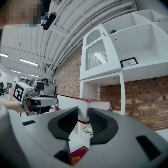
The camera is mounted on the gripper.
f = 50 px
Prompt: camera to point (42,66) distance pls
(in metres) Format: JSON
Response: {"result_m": 2.844}

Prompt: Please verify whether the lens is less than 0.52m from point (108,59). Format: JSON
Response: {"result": true}

